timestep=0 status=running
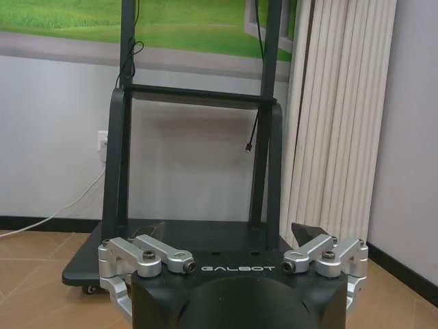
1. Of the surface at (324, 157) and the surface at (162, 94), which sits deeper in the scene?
The surface at (324, 157)
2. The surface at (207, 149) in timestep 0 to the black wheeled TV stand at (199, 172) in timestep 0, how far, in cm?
About 10.4 cm
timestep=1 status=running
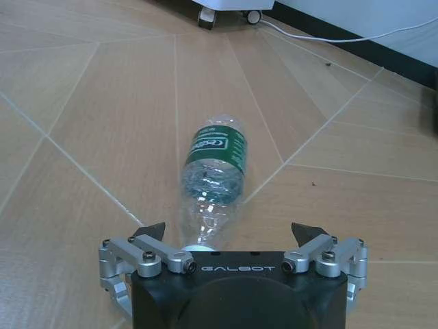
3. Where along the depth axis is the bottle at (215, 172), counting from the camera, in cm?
About 23.0 cm
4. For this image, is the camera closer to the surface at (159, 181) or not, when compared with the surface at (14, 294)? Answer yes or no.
No
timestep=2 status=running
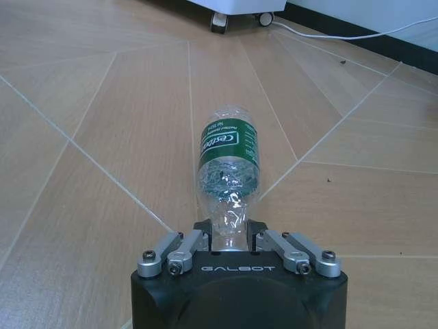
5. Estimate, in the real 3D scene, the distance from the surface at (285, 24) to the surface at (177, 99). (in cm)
About 73.0 cm
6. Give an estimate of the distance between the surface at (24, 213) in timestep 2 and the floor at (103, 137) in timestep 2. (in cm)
About 12.4 cm
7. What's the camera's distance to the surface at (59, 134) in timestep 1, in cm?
About 29.4 cm
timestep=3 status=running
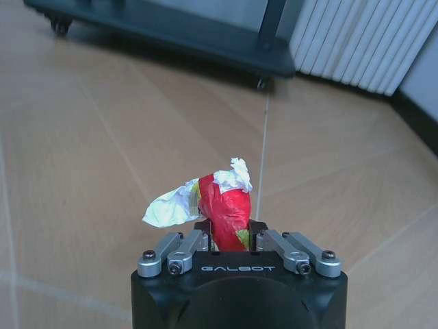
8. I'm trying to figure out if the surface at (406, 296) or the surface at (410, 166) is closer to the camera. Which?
The surface at (406, 296)
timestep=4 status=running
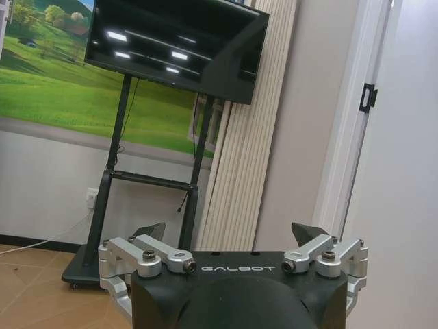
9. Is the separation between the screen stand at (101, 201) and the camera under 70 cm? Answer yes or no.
No
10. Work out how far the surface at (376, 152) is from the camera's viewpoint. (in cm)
About 120.5 cm
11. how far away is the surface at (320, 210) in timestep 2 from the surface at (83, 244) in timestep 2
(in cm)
About 24.0 cm
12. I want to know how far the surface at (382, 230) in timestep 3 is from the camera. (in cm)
About 39.5 cm
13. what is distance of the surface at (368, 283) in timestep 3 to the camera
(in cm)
About 31.5 cm
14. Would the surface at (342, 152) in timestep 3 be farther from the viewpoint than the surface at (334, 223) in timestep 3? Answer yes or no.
Yes
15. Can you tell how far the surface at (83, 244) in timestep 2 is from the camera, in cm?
About 21.7 cm
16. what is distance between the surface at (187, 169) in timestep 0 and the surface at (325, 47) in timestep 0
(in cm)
About 71.1 cm
